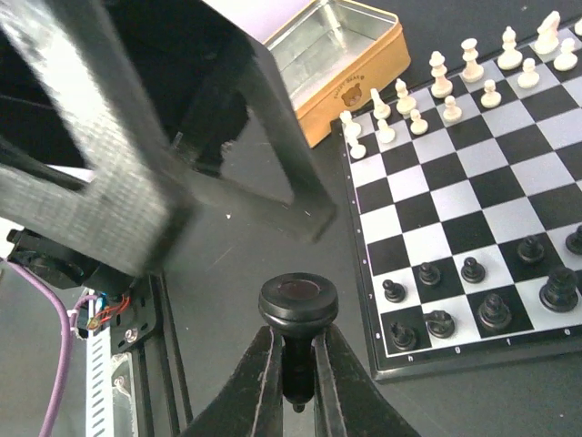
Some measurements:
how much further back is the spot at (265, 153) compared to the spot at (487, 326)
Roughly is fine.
24 centimetres.

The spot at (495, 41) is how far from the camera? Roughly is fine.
38 centimetres.

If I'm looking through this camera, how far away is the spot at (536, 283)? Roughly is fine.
23 centimetres.

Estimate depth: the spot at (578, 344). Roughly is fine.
21 centimetres.

